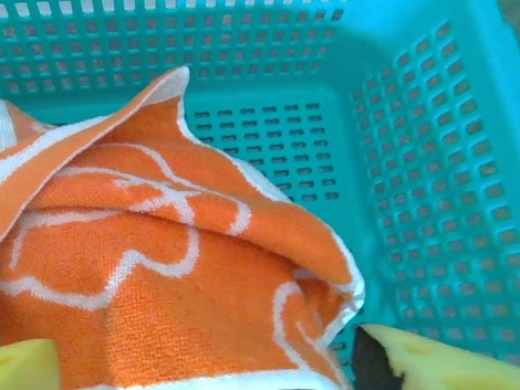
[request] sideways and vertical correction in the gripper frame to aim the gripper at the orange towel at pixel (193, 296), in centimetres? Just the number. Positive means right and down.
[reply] [-0.4, 4.2]
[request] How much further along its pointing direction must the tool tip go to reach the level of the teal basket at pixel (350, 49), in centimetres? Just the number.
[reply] 20.7
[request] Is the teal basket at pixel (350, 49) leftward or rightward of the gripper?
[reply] right
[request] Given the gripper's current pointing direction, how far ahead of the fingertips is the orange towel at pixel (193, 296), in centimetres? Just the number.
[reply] 6.7
